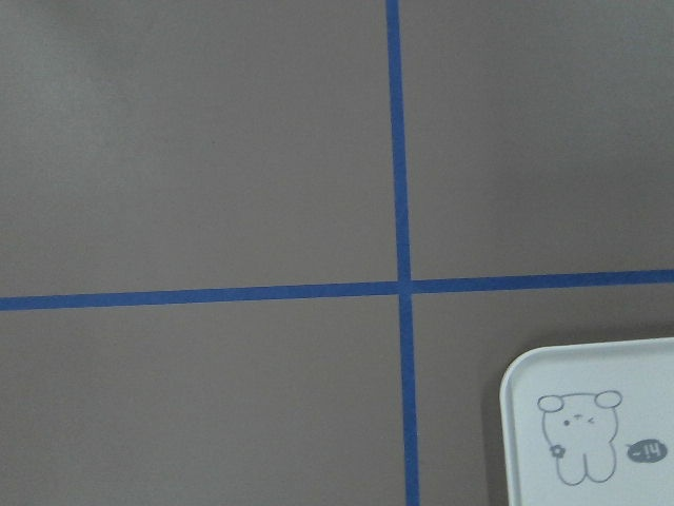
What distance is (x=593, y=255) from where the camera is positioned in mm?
363

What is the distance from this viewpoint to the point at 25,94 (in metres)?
0.393

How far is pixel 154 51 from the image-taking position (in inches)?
15.45

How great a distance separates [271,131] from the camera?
0.382m

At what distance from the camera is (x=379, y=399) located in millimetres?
359

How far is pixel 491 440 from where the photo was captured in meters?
0.352

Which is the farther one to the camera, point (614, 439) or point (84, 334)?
point (84, 334)

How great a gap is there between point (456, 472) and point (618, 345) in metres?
0.146

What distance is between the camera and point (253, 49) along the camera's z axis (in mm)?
389

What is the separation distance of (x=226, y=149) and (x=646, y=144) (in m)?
0.320

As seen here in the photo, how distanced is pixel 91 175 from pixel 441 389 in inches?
12.41

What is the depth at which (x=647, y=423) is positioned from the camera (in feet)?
1.135

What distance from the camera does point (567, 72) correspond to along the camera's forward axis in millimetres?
378

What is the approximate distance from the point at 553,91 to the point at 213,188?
273mm

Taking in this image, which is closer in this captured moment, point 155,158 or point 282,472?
point 282,472

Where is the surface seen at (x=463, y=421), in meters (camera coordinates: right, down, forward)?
(0.091, 0.120, 0.354)

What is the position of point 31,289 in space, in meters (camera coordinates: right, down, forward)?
(-0.237, 0.026, 0.377)

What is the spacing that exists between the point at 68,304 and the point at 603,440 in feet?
1.334

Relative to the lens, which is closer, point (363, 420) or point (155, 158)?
point (363, 420)

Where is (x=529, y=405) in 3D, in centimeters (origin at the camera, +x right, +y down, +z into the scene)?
(13.7, 10.7, 35.0)

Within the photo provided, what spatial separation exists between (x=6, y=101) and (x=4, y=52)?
43mm
